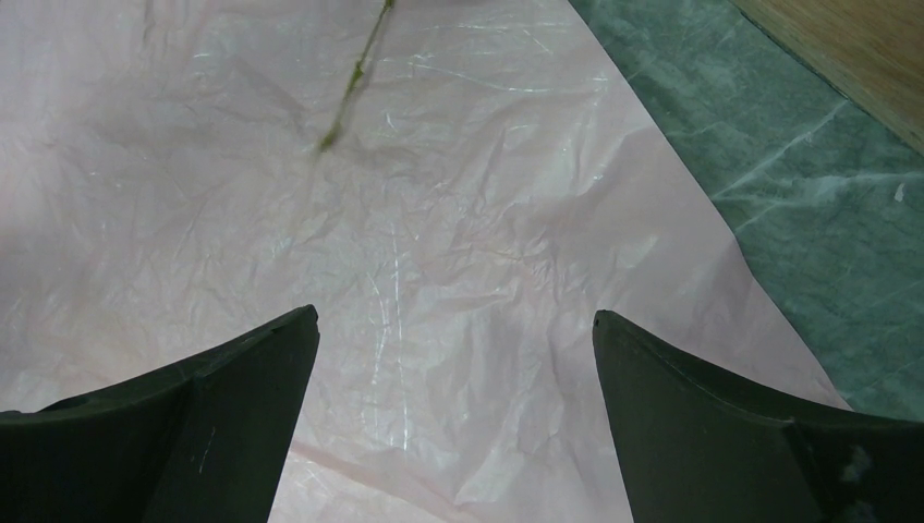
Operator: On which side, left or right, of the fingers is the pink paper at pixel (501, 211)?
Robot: right
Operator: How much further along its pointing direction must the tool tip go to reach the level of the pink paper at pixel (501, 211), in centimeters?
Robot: 11.1cm
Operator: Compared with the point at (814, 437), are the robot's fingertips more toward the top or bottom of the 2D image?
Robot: top
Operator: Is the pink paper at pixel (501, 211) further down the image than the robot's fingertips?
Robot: no
